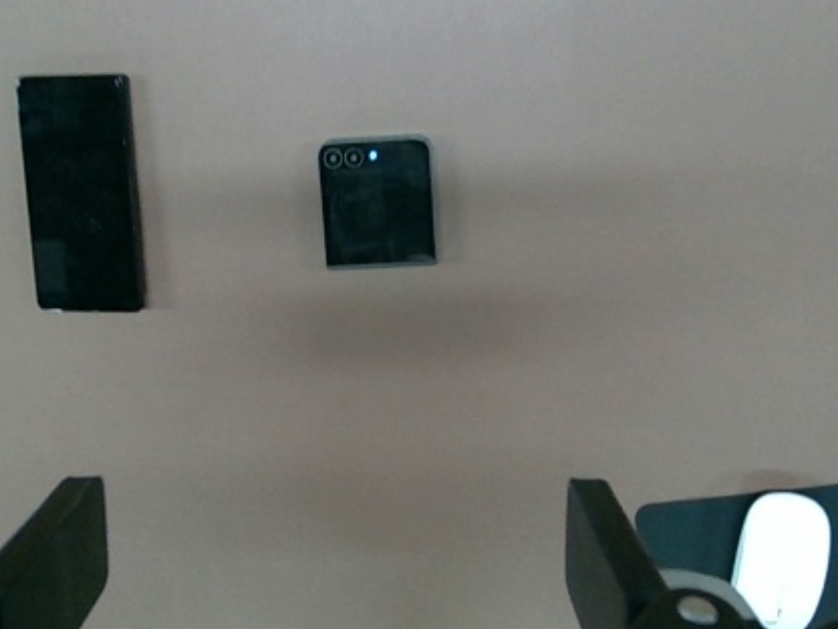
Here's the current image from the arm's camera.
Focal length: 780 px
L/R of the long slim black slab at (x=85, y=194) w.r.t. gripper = left
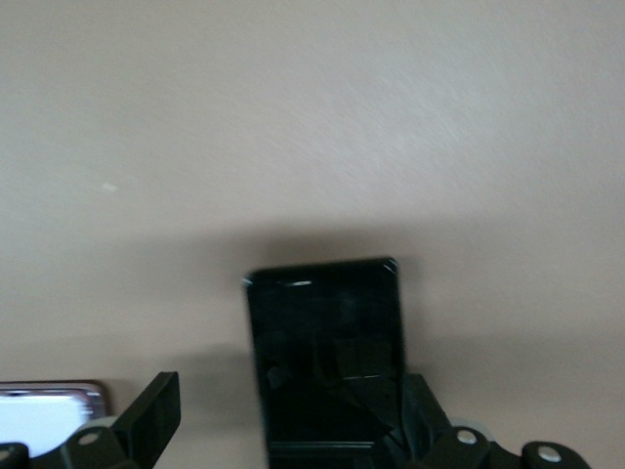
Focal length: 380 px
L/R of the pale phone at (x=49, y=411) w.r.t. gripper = left
